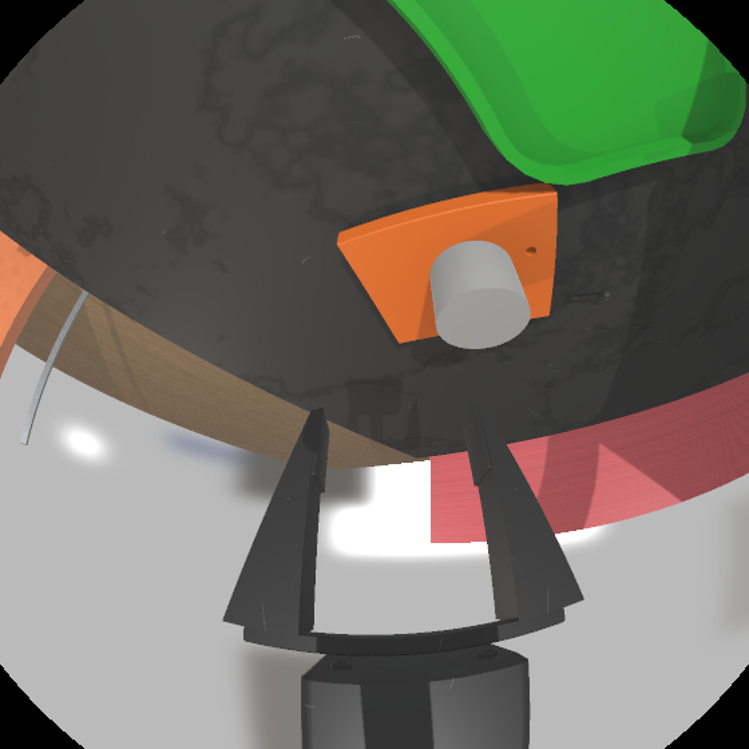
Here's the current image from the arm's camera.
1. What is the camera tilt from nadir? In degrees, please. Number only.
62
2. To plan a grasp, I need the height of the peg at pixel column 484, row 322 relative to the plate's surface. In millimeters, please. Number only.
31
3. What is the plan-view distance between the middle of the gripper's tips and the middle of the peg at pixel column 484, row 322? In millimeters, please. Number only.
40
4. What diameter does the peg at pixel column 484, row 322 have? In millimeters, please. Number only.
44
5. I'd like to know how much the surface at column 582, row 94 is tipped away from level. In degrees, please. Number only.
0
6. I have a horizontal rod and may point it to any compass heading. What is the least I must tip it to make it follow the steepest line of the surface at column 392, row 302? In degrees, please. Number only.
0
